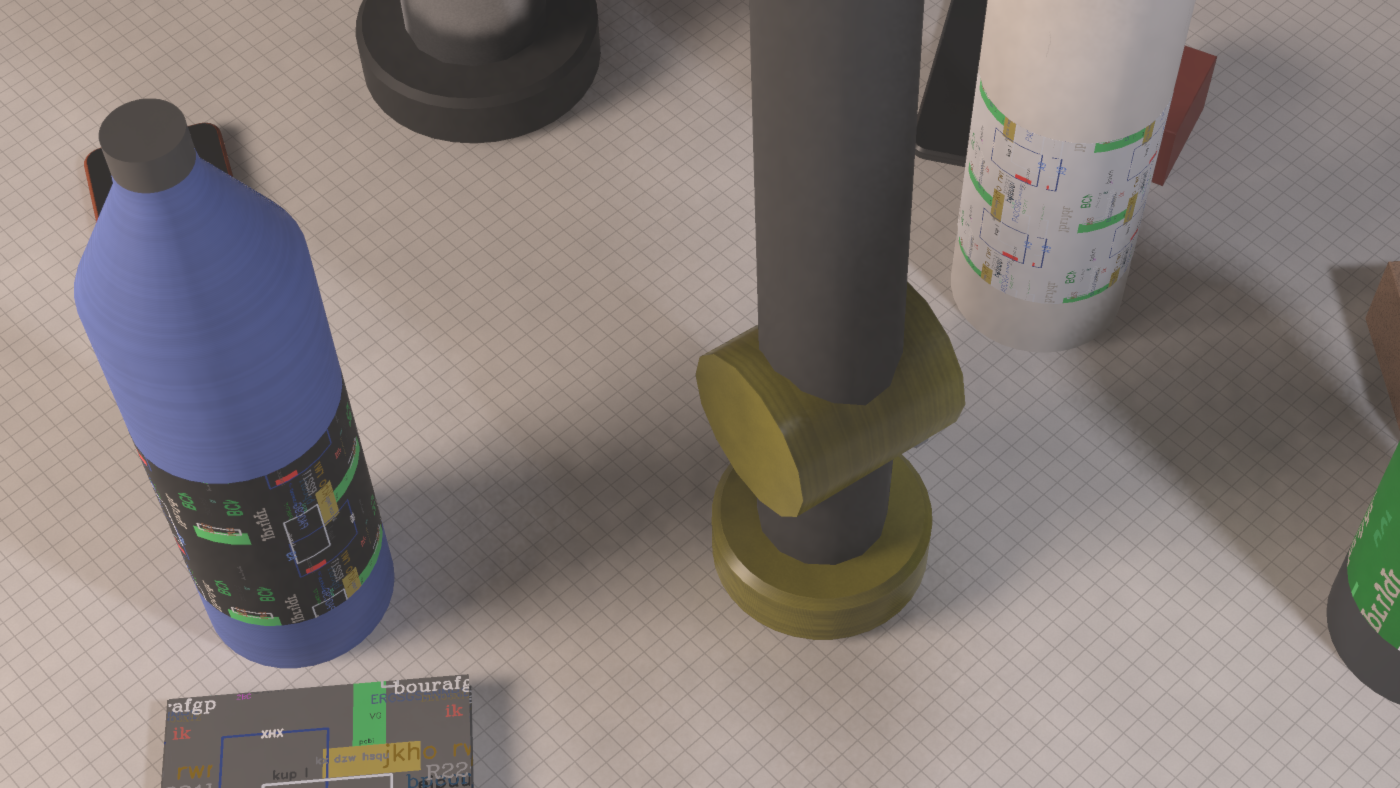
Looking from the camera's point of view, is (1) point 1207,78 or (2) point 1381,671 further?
(1) point 1207,78

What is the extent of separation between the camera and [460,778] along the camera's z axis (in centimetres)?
88.6

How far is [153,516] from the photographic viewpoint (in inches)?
38.62

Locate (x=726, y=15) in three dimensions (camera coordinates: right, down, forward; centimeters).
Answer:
(1.5, -21.7, 117.2)

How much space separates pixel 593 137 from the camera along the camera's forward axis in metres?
1.119

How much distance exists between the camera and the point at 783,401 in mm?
813

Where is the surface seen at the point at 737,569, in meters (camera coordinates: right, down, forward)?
(0.017, 0.079, 0.921)

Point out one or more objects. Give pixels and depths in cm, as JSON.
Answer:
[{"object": "bottle", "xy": [233, 395], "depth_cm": 76.3}]

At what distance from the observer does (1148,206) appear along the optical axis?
1.084 m

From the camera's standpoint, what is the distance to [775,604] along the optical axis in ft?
3.003

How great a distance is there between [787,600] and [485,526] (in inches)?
6.20

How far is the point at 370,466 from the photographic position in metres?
0.996

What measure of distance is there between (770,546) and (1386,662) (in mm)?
275

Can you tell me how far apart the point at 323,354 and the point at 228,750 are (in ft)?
0.677

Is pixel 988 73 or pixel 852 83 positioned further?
pixel 988 73

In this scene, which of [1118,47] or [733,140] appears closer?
[1118,47]

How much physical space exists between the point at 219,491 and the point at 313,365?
0.068 m

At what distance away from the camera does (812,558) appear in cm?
91.5
